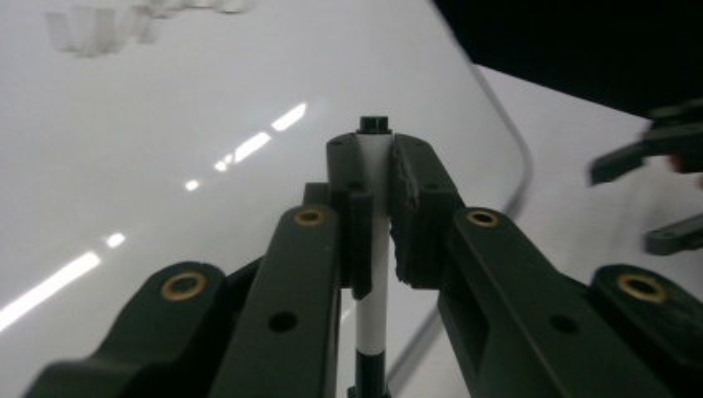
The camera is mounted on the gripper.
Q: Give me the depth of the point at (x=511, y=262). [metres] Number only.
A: 0.066
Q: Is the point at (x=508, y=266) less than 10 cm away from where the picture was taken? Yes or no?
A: yes
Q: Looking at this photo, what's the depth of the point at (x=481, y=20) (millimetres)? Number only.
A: 597
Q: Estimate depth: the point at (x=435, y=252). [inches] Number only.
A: 3.5
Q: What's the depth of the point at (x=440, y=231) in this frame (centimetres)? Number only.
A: 8.7
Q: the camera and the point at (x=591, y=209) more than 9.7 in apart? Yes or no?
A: yes
